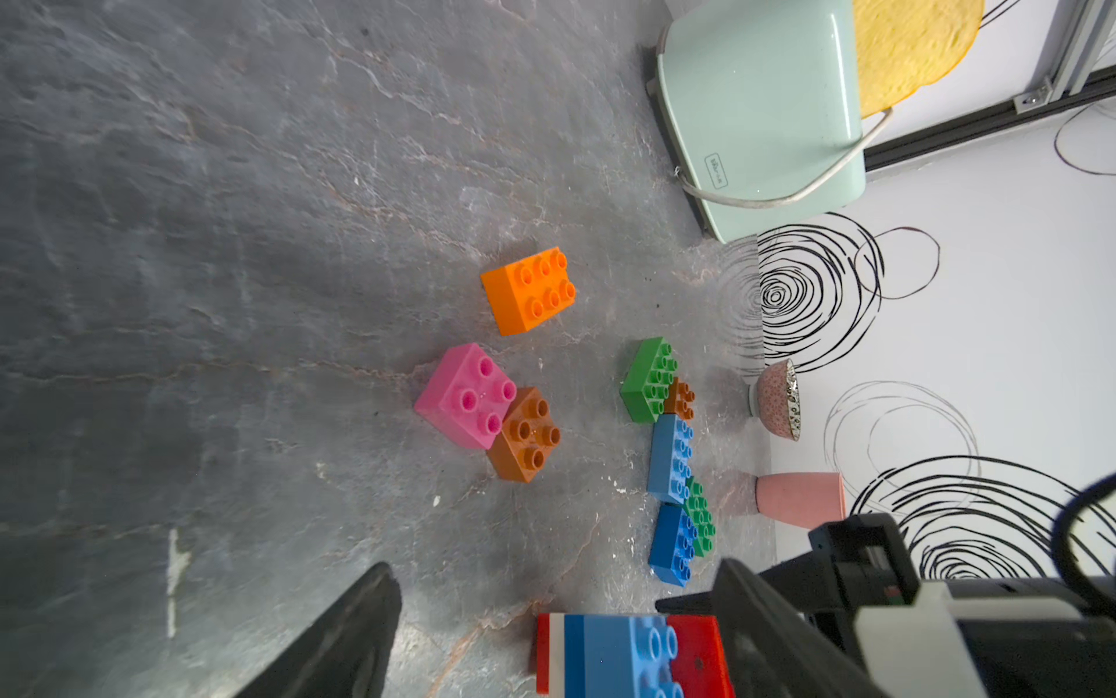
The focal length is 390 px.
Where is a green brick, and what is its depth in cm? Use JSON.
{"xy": [645, 388], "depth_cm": 29.3}
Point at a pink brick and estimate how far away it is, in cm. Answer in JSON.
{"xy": [462, 403], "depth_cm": 15.4}
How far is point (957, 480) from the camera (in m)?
0.583
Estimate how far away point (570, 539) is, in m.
0.235
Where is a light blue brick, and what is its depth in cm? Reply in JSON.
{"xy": [672, 434], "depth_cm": 32.7}
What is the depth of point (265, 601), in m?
0.118
